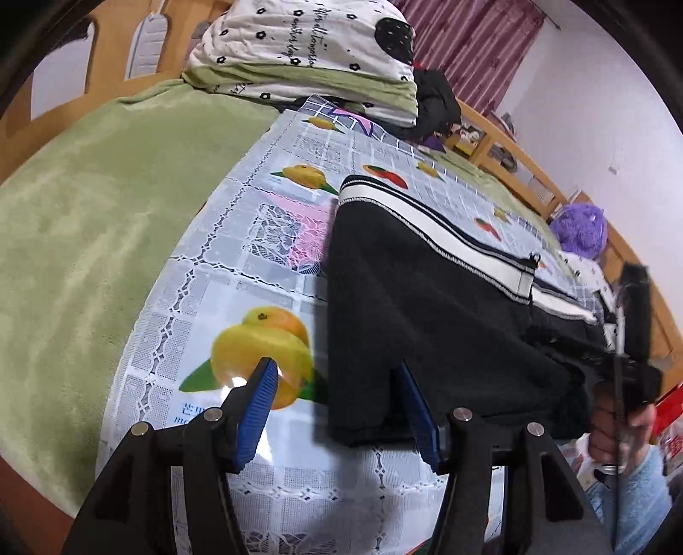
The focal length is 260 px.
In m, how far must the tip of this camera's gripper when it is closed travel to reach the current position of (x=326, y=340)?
0.026

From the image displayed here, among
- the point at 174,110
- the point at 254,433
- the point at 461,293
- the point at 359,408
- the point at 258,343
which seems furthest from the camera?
the point at 174,110

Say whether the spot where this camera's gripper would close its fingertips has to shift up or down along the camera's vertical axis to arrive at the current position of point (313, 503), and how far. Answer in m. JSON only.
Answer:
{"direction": "down", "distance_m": 0.062}

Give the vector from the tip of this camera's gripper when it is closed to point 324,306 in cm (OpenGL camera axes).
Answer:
(-0.8, 2.8, -4.0)

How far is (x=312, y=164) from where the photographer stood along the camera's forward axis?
0.318m

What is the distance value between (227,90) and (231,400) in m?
0.703

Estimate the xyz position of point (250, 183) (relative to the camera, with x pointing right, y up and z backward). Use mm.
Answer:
(-86, 111, -233)

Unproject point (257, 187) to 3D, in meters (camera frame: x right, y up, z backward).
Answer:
(-0.078, 0.107, -0.233)

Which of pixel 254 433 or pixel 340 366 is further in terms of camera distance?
pixel 340 366

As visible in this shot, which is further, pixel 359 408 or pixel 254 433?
pixel 359 408

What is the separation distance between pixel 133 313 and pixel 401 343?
0.152 metres

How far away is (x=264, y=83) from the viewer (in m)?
0.459

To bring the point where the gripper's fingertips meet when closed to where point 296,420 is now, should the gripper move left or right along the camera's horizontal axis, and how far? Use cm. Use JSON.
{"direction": "left", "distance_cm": 1.9}

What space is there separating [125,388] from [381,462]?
0.136 m

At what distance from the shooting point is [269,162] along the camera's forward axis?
0.909 feet

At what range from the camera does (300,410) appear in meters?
0.121

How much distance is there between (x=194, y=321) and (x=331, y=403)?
8.3 centimetres

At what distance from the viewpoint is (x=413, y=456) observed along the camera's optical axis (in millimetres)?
127

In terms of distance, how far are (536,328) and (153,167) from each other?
439mm

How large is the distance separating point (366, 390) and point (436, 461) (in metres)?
0.058

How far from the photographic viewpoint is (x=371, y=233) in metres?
0.200

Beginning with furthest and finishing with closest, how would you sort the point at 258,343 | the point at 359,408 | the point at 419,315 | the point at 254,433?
1. the point at 419,315
2. the point at 258,343
3. the point at 359,408
4. the point at 254,433

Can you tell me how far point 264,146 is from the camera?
302 mm

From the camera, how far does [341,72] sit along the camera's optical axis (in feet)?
1.524

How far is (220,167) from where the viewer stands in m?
0.234

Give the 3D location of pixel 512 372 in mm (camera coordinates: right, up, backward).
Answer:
(143, -62, -173)
